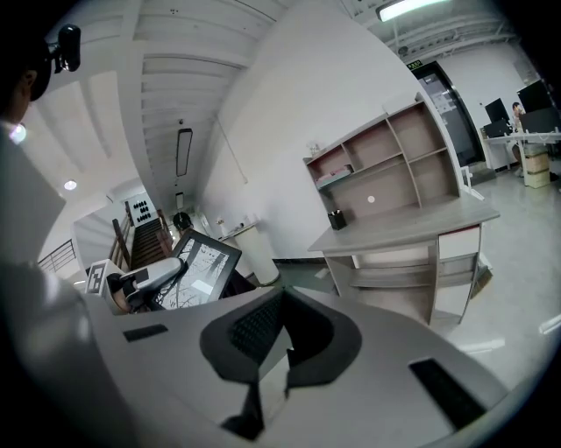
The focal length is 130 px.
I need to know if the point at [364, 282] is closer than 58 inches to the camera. yes
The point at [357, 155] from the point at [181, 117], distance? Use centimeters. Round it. 232 centimeters
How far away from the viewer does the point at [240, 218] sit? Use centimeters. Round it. 227 centimeters
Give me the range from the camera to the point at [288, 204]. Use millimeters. 1401 millimeters
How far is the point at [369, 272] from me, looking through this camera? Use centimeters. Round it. 91 centimeters
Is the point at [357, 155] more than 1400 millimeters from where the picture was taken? no
